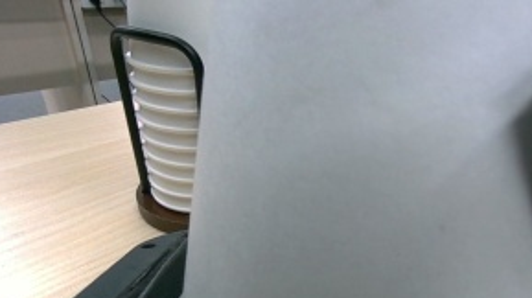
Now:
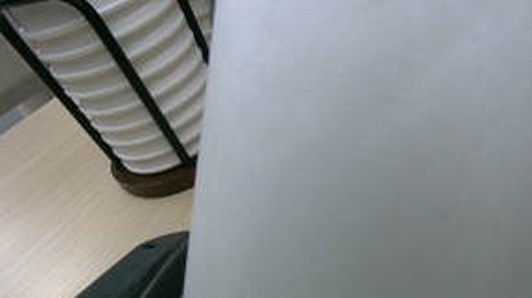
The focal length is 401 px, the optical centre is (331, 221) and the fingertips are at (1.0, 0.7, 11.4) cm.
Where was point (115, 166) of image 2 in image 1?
[141, 189]
